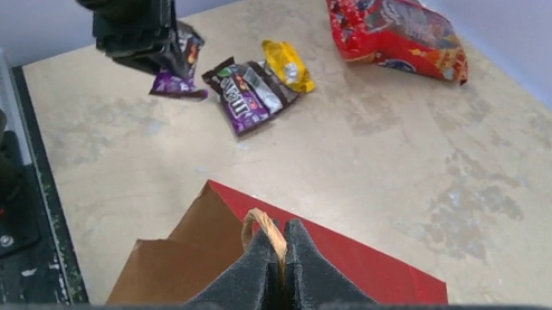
The depth of the dark purple candy packet seen at 172,85 is 18 in.
Relative to the camera, the yellow wrapper sits at a depth of 27 in.
